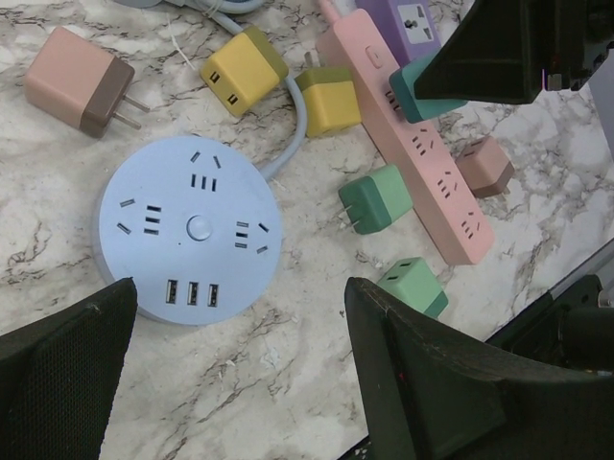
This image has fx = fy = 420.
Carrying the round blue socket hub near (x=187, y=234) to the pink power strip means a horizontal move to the right in the frame.
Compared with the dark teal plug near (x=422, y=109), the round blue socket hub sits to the left in the photo.
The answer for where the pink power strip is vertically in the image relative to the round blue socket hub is up.
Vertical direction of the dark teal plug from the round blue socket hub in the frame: up
